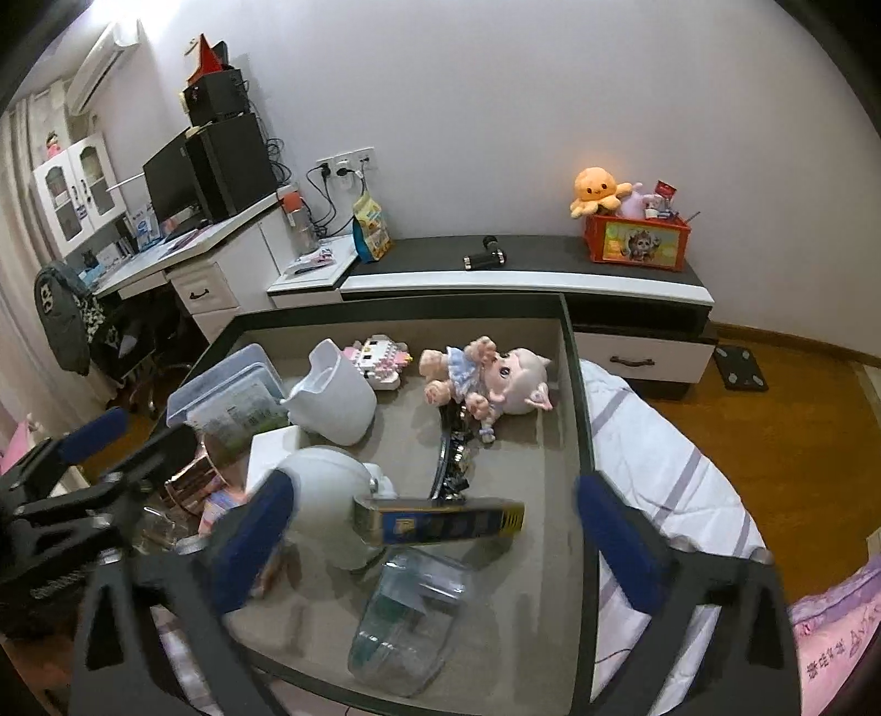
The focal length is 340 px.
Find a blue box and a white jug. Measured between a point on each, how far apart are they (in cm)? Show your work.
Blue box: at (441, 521), depth ≈ 12.1 cm
White jug: at (333, 400), depth ≈ 19.4 cm
Gap in the image plane ≈ 7.4 cm
Depth gap = 19.4 − 12.1 = 7.3 cm
Straight-line distance = √(gap in the image plane² + depth gap²) = √(7.4² + 7.3²) = 10.4 cm
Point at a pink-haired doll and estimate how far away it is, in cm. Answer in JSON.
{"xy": [490, 380], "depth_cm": 19.8}
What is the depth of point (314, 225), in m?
1.26
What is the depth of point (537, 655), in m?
0.11
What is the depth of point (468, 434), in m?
0.20
